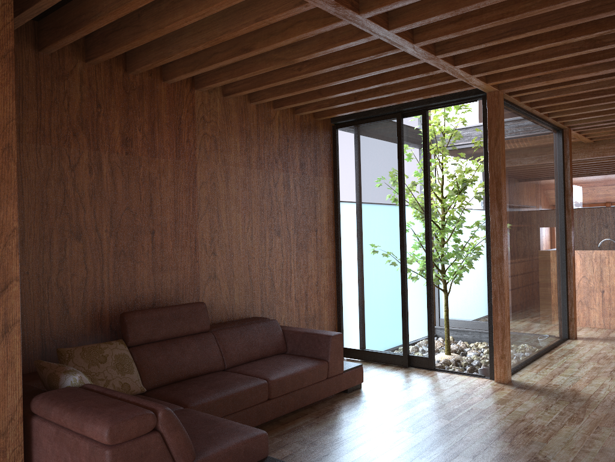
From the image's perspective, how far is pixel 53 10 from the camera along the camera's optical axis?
292cm

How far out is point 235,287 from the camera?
4.19 metres

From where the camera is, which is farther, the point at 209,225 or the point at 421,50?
the point at 209,225

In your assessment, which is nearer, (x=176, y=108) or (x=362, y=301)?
(x=176, y=108)

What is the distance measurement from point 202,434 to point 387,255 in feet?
9.30

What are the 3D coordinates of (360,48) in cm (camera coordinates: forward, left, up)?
(334, -28, 116)

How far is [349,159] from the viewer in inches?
202

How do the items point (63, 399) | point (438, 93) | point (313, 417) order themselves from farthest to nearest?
1. point (438, 93)
2. point (313, 417)
3. point (63, 399)

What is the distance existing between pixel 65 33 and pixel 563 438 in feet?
11.7

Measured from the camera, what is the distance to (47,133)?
3093 mm

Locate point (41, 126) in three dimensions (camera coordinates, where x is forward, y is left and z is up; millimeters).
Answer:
(3066, 1584, 621)

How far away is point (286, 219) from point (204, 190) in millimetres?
920

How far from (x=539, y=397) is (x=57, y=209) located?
3.45 meters

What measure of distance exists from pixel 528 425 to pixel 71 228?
302 centimetres

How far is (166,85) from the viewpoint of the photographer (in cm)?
374

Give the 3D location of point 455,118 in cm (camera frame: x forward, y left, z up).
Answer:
(547, -143, 119)

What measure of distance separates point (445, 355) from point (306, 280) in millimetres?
1830

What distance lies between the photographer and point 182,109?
151 inches

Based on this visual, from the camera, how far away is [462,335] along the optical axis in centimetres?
660

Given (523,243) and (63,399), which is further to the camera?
(523,243)

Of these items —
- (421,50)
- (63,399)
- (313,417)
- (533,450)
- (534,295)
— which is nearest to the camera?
(63,399)

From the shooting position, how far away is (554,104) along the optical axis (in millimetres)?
4674

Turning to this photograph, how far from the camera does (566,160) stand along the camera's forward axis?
583 cm
